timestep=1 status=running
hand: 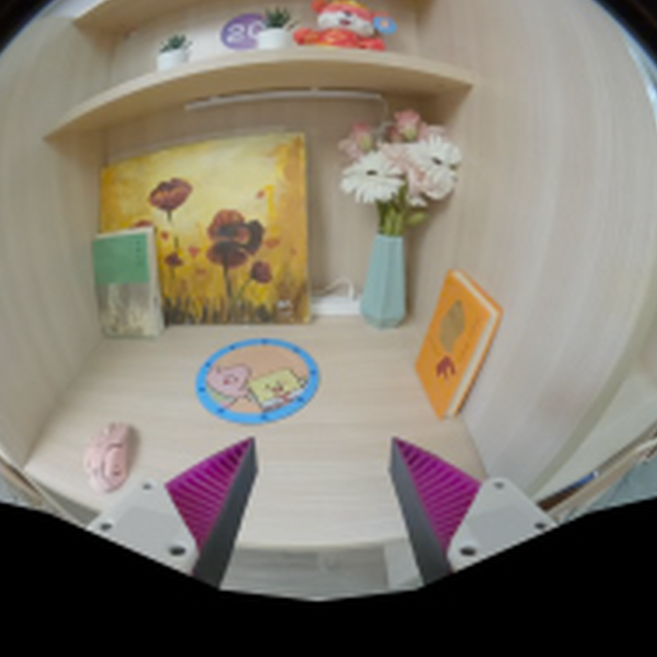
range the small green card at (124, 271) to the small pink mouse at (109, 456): 409 mm
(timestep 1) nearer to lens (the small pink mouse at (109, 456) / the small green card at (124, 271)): the small pink mouse
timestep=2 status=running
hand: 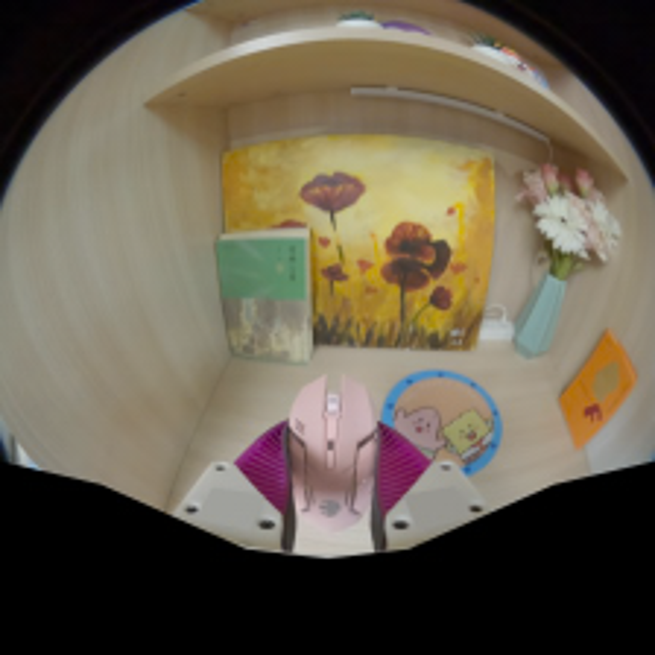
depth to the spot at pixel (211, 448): 342 mm
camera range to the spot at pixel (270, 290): 433 mm
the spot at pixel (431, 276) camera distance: 419 mm
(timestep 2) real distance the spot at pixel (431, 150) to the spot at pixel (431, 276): 224 mm
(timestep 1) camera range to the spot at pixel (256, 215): 565 mm
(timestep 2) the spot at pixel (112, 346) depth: 208 mm
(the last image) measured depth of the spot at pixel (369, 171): 356 mm
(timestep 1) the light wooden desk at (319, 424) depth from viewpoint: 441 mm
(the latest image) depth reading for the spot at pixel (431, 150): 318 mm
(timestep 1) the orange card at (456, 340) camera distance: 417 mm
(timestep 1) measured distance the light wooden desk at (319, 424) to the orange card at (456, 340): 235 mm
